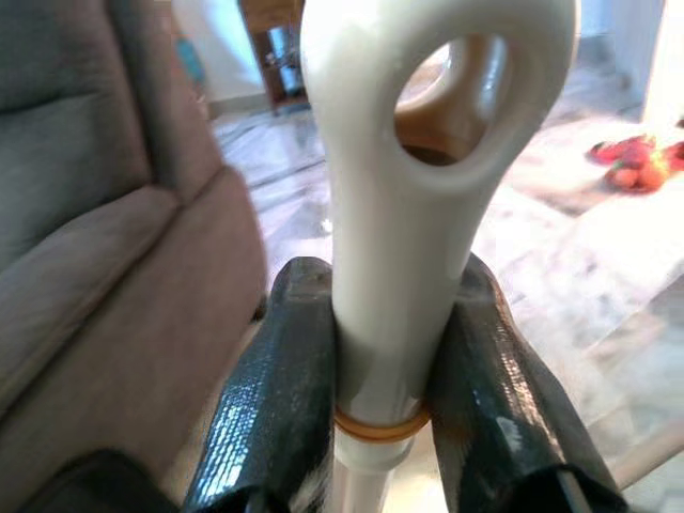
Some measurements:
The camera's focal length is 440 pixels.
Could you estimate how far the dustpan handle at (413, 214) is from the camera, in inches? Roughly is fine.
2 inches from the camera.
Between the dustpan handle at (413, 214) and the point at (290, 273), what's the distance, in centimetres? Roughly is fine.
Looks like 4 centimetres.
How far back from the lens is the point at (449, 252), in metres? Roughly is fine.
Around 0.06 metres.
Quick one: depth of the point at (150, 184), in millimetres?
850 millimetres, roughly.
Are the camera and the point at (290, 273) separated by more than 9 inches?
No
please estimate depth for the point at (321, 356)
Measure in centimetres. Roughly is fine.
It's 7 centimetres away.
